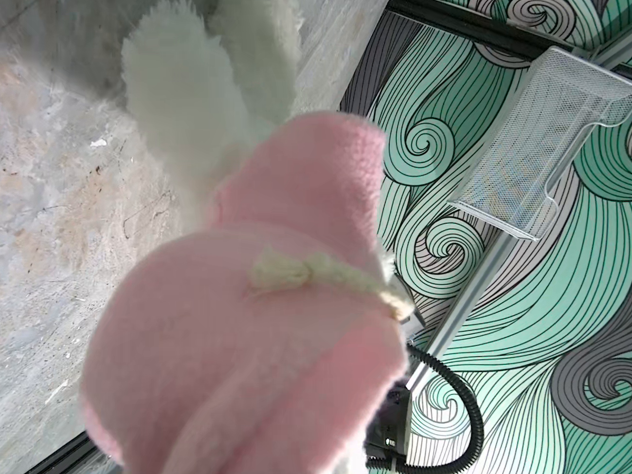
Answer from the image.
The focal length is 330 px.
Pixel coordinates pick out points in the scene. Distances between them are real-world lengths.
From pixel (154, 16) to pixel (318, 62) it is 332 mm.
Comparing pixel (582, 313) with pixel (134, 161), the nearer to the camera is pixel (134, 161).
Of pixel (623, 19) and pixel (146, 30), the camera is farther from pixel (623, 19).
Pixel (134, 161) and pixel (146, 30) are 79 mm apart.
